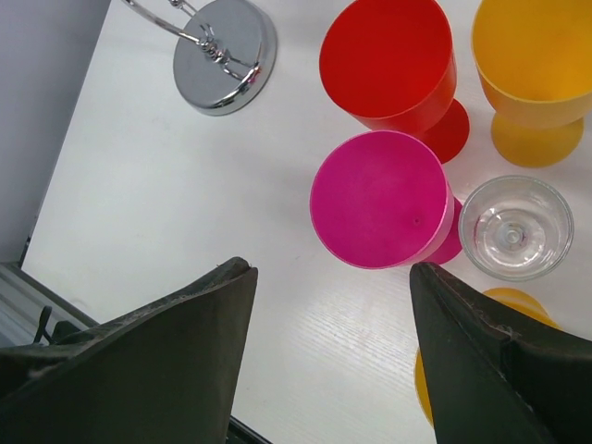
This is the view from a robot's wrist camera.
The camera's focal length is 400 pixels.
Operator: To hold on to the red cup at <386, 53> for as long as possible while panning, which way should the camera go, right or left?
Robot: Right
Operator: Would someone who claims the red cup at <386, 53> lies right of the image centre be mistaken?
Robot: No
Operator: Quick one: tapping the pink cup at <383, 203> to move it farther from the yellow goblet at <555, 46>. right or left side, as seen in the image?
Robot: Right
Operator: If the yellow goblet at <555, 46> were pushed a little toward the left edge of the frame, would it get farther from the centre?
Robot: No
